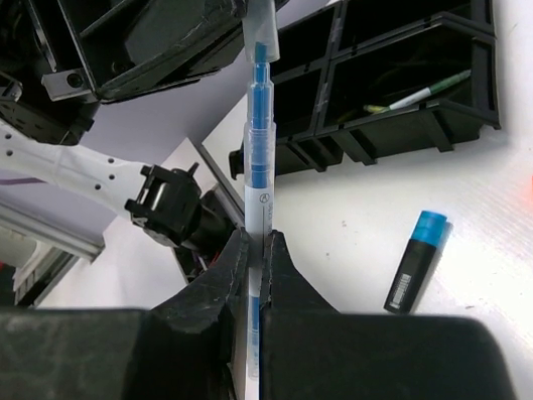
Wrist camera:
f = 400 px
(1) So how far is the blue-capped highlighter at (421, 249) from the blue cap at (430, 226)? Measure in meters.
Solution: Roughly 0.025 meters.
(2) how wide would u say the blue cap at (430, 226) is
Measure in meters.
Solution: Close to 0.025 meters.
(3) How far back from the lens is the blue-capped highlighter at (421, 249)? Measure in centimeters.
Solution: Maybe 37.1 centimeters.
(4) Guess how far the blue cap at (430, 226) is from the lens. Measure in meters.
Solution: About 0.377 meters from the camera.
